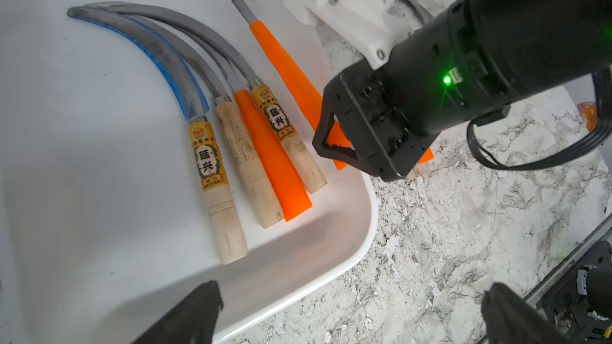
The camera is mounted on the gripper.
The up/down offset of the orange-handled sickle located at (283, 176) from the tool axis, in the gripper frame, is 69 mm down.
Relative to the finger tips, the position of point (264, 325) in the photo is lower.
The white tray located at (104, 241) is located 246 mm from the end effector's fingertips.
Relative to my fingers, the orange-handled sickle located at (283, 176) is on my left.
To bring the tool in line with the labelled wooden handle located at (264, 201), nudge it left.
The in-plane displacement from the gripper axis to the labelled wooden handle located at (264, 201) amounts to 80 mm left and 80 mm down.
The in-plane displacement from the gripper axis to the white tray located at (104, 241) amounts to 205 mm left and 86 mm down.
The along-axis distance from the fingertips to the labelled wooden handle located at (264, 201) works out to 148 mm.
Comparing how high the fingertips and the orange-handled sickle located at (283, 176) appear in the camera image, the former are lower.
